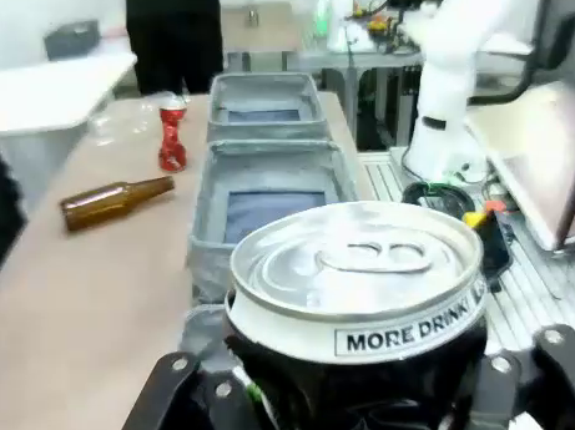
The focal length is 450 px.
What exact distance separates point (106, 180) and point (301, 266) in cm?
75.2

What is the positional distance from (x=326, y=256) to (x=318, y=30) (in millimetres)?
2159

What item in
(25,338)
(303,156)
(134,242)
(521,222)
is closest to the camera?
(25,338)

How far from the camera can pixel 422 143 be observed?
99.4cm

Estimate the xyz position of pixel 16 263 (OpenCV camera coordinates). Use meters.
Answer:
(-0.409, 0.077, 0.598)

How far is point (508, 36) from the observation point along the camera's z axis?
2031 mm

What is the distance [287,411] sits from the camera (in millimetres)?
99

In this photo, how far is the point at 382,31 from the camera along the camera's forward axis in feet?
6.559

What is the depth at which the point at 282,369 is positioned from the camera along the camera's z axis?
0.311 ft

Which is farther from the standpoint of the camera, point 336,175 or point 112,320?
point 336,175

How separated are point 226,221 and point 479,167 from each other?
0.653 metres

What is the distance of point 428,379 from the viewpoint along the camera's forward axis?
0.090 meters

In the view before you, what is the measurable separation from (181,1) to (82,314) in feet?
3.818

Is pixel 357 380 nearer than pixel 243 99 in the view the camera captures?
Yes

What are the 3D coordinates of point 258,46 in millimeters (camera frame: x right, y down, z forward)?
(-123, -716, 1832)

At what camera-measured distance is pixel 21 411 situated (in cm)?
40.9

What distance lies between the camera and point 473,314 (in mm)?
94
